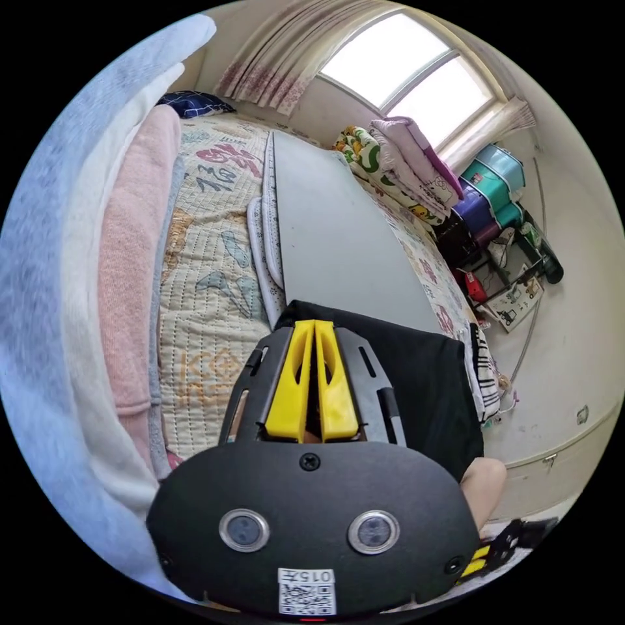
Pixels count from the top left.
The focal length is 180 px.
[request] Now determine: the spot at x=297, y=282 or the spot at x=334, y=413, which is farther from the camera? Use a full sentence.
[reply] Of the spot at x=297, y=282 and the spot at x=334, y=413, the camera is farther from the spot at x=297, y=282.
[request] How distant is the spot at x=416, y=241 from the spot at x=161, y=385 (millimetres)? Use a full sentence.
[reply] The spot at x=416, y=241 lies at a distance from the spot at x=161, y=385 of about 1068 mm.
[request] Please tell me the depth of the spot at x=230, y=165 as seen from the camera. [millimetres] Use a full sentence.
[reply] The estimated depth of the spot at x=230, y=165 from the camera is 316 mm.
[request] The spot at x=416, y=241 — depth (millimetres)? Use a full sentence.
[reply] Looking through the camera, the spot at x=416, y=241 is about 814 mm away.
